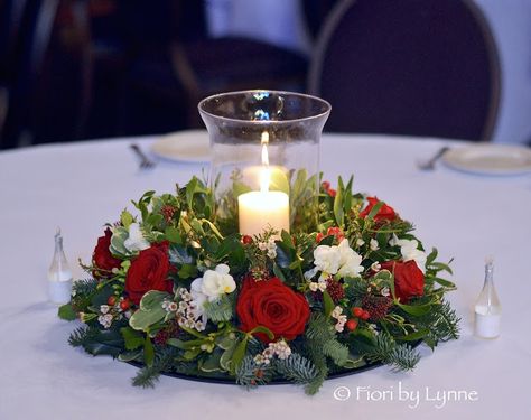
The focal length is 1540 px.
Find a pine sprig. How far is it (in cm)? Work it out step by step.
Position in the image: (393, 353)
Edges: (374, 346), (417, 362)
Span in pixels = √((417 − 374)² + (362 − 346)²) = 46 px
Actual span ≈ 5.5 cm
Depth = focal length × actual span ÷ span in pixels = 1540 × 5.5 ÷ 46 = 184.1 cm
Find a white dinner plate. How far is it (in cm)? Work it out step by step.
Position in the image: (184, 147)
Edges: (151, 147), (210, 147)
Span in pixels = 210 − 151 = 59 px
Actual span ≈ 10.4 cm
Depth = focal length × actual span ÷ span in pixels = 1540 × 10.4 ÷ 59 = 271.5 cm
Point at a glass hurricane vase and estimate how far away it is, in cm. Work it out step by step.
Position in the image: (264, 158)
Edges: (260, 91), (269, 226)
Span in pixels = √((269 − 260)² + (226 − 91)²) = 135 px
Actual span ≈ 17.8 cm
Depth = focal length × actual span ÷ span in pixels = 1540 × 17.8 ÷ 135 = 203.1 cm
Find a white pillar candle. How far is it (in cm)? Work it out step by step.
Position in the image: (262, 212)
Edges: (239, 215), (288, 207)
Span in pixels = √((288 − 239)² + (215 − 207)²) = 50 px
Actual span ≈ 6.4 cm
Depth = focal length × actual span ÷ span in pixels = 1540 × 6.4 ÷ 50 = 197.1 cm
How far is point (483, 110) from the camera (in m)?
3.221
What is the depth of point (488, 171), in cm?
259.1
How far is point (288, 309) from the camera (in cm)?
182.1
